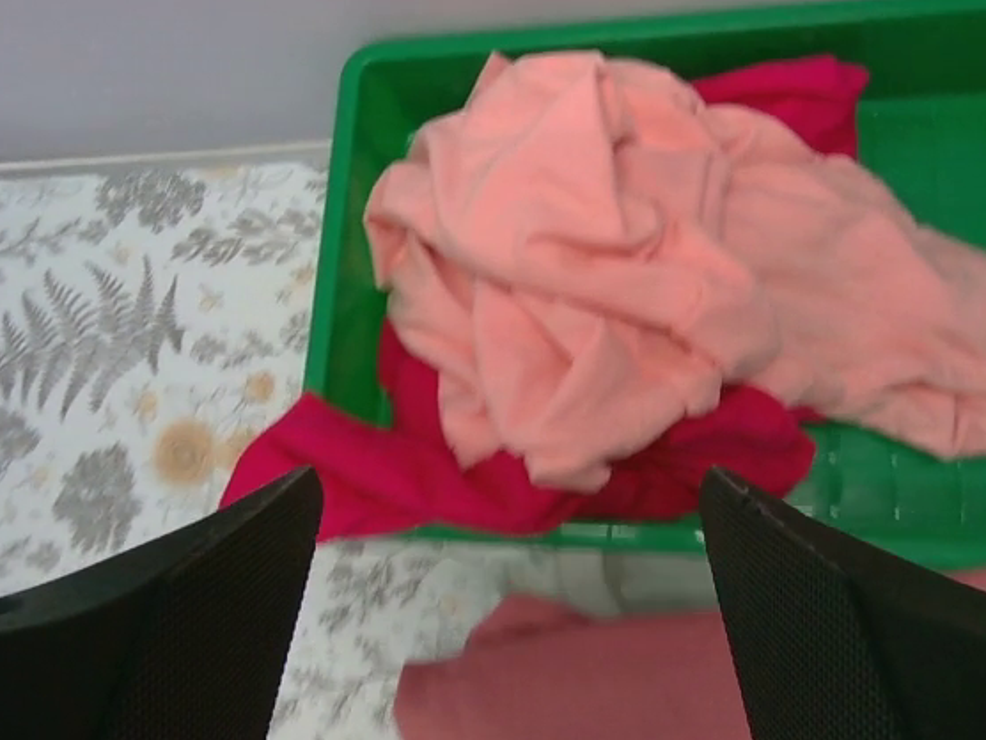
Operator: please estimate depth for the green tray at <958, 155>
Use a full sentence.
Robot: By my estimate, the green tray at <958, 155> is 347 millimetres from the camera.
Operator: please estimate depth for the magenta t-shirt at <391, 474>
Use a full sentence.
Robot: By my estimate, the magenta t-shirt at <391, 474> is 288 millimetres from the camera.
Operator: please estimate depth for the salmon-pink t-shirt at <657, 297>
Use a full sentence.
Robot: By my estimate, the salmon-pink t-shirt at <657, 297> is 255 millimetres from the camera.
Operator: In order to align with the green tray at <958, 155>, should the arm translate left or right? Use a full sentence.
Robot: To center on the green tray at <958, 155>, the arm must translate right.
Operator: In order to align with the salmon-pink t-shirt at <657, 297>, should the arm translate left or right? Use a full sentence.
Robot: In this image, the salmon-pink t-shirt at <657, 297> sits on the gripper's right.
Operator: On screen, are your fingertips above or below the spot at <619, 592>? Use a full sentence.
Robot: The fingertips appear above the spot at <619, 592> in the picture.
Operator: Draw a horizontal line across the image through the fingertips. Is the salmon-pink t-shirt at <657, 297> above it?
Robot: Yes.
